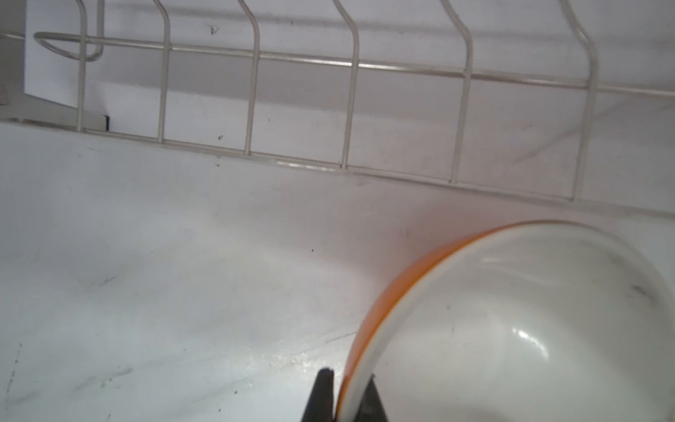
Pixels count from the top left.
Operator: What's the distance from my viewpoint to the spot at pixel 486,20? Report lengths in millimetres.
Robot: 129 millimetres
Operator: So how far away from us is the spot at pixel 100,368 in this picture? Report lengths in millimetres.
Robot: 182 millimetres
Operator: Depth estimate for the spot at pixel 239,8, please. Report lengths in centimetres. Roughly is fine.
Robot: 15 centimetres
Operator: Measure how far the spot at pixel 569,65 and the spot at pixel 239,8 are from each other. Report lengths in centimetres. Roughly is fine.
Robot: 15 centimetres
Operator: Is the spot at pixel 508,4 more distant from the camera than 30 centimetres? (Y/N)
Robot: N
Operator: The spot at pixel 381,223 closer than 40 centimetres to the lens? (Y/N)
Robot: Y
